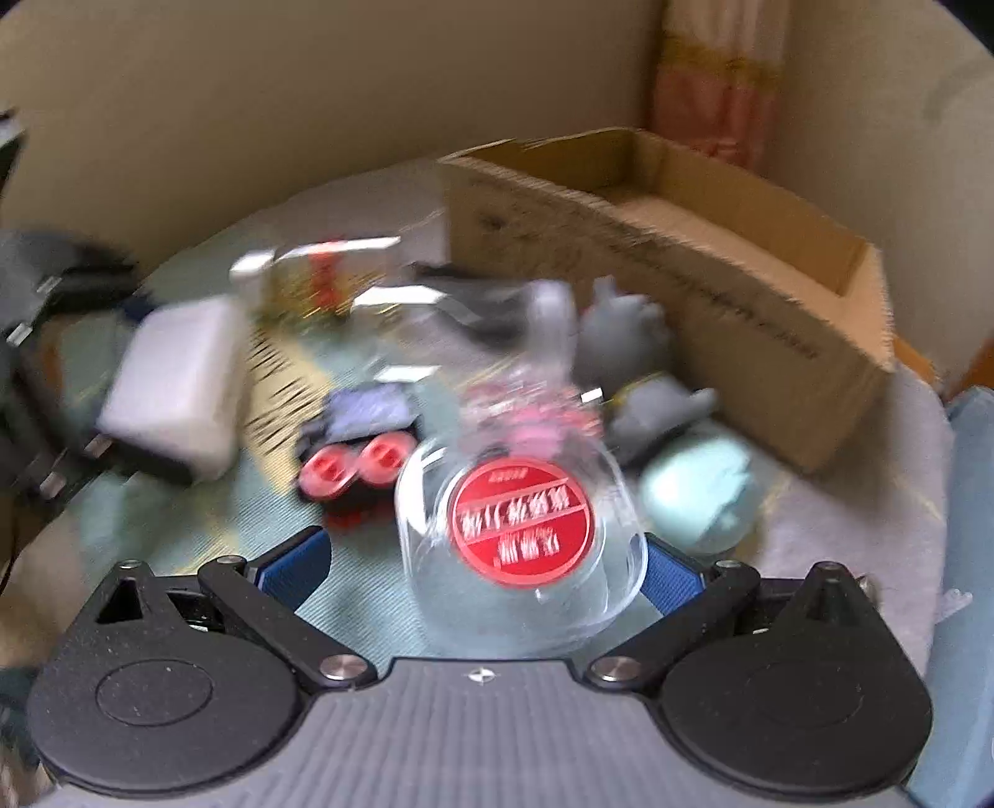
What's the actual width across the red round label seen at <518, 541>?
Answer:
4.0 centimeters
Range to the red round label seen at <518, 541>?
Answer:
11.5 centimeters
